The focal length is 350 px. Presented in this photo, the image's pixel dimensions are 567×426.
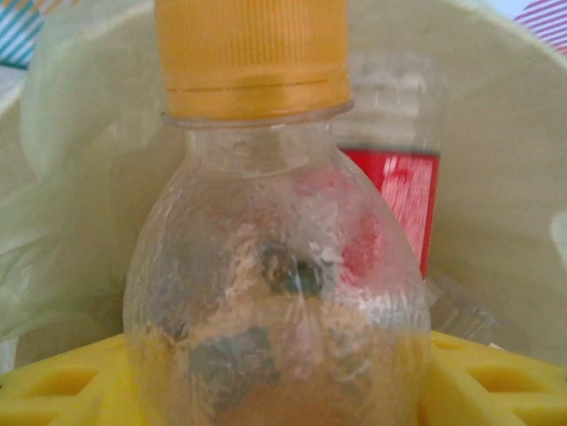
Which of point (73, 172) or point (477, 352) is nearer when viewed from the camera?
point (477, 352)

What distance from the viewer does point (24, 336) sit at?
118 millimetres

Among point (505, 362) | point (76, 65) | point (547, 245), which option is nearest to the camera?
point (505, 362)

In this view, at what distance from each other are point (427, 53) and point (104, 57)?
4.93 inches

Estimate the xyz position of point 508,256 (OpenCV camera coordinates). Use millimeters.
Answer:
(129, 23, 193)

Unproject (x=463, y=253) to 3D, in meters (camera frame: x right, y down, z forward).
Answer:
(0.116, 0.025, 0.216)

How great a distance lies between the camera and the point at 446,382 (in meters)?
0.066

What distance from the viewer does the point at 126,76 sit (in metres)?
0.112

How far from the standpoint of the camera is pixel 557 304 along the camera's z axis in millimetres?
174

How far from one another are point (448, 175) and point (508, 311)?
0.087 m

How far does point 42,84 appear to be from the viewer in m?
0.097

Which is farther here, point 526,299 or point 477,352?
point 526,299

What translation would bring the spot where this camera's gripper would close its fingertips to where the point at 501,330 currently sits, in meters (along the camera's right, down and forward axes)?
(0.130, 0.033, 0.108)

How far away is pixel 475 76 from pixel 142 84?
136mm

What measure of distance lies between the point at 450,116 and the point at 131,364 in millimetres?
170

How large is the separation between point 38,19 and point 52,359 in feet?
1.340

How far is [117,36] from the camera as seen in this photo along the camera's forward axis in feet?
0.343

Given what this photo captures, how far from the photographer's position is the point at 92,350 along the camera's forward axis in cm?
7.6

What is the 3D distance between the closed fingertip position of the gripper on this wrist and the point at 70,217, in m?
0.092

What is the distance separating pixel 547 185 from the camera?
6.37 inches

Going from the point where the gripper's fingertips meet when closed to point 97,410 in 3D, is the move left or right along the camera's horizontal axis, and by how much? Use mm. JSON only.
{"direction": "left", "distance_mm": 32}

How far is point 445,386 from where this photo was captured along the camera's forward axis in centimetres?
6.6

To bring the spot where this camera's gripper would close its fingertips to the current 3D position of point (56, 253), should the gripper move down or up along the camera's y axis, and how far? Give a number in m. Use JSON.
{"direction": "up", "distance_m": 0.021}

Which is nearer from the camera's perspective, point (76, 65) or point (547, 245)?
point (76, 65)

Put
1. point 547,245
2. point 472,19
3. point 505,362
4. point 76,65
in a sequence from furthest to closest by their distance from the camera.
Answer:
point 547,245 > point 472,19 > point 76,65 > point 505,362

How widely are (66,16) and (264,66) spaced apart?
8.0 centimetres

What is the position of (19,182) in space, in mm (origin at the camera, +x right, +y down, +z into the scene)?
(-75, -9, 99)
